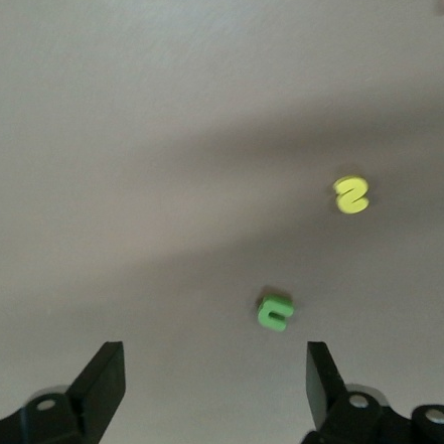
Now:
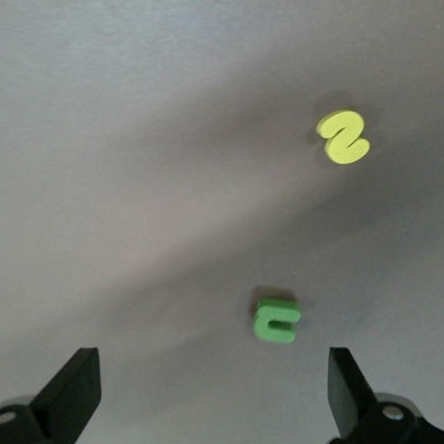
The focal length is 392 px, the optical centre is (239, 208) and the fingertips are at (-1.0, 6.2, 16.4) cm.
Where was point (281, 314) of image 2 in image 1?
[279, 308]
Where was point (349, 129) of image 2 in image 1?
[357, 190]
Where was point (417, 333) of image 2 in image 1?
[374, 343]
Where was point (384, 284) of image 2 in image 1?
[357, 301]
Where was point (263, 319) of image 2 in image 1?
[265, 310]
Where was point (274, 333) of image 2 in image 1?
[271, 322]
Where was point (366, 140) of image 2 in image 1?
[366, 199]
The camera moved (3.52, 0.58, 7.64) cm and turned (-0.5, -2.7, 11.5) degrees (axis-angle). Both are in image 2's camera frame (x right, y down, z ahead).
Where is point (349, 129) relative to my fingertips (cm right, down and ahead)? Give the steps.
Match in image 1: (357, 190)
Lens distortion: small
Without the rotation = (357, 190) rotated by (0.5, 2.7, -11.5) degrees = (371, 161)
Parallax in y = 161 - 129 = 32 px
Pixels from centre = 161 - 208 = -47 px
Depth = (focal length * move down - pixels from centre * move ahead) / parallax = (392 * 0.58 - (-47) * 7.64) / 32 = (227.36 - (-359.08)) / 32 = 586.44 / 32 = 18.3 cm
Right of the camera = (x - centre x) * depth / focal length = (349 - 239) * 18.3 / 392 = 5.1 cm
Down from the camera = (y - centre y) * depth / focal length = (129 - 208) * 18.3 / 392 = -3.7 cm
From the fingertips = (right, down, depth) - fingertips = (5.1, -3.7, 18.3) - (-1.0, 6.2, 16.4) = (6.1, -9.9, 1.9) cm
Between the fingers? no
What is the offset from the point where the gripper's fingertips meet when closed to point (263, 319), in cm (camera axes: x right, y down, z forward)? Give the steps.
Match in image 1: (265, 310)
Lens distortion: small
Without the rotation = (265, 310) rotated by (0.5, 2.7, -11.5) degrees = (303, 298)
Parallax in x = 303 - 263 = 40 px
Pixels from centre = 303 - 239 = 64 px
Depth = (focal length * move right - pixels from centre * move ahead) / parallax = (392 * 3.52 - 64 * 7.64) / 40 = (1379.84 - 488.96) / 40 = 890.88 / 40 = 22.3 cm
Right of the camera = (x - centre x) * depth / focal length = (263 - 239) * 22.3 / 392 = 1.4 cm
Down from the camera = (y - centre y) * depth / focal length = (319 - 208) * 22.3 / 392 = 6.3 cm
From the fingertips = (right, down, depth) - fingertips = (1.4, 6.3, 22.3) - (-1.0, 6.2, 16.4) = (2.4, 0.1, 5.9) cm
Between the fingers? no
